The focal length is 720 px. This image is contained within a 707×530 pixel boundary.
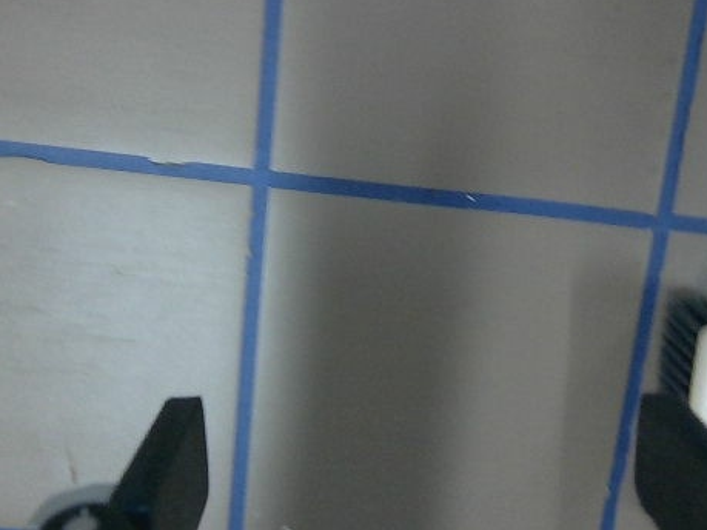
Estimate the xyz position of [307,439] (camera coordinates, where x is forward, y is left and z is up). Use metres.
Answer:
(0.453, 0.029, -0.108)

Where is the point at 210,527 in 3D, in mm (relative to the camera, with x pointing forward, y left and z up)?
(463, 90, -165)

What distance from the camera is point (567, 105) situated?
413mm

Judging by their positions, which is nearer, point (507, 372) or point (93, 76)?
point (93, 76)

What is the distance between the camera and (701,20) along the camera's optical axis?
1.324ft

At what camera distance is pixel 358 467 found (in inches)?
18.03

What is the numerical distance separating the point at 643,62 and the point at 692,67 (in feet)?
0.10

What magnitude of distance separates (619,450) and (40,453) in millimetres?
361

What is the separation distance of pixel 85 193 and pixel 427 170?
0.20 m

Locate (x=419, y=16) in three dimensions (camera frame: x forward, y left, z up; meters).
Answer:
(0.400, -0.037, 0.140)

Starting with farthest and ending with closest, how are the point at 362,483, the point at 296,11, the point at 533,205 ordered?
the point at 362,483 → the point at 533,205 → the point at 296,11

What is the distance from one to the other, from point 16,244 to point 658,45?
38.8 centimetres

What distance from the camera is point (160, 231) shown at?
42.2 cm

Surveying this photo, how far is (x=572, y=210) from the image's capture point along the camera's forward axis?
0.43 m

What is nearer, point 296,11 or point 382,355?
point 296,11

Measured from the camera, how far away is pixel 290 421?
45.0 cm

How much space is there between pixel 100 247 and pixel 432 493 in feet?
0.83

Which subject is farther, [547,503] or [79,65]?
[547,503]

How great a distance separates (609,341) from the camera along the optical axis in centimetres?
44.5

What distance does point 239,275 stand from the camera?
429mm

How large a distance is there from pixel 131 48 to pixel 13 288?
0.514 feet

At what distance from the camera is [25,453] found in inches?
17.68

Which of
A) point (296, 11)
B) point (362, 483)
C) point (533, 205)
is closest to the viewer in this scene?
point (296, 11)
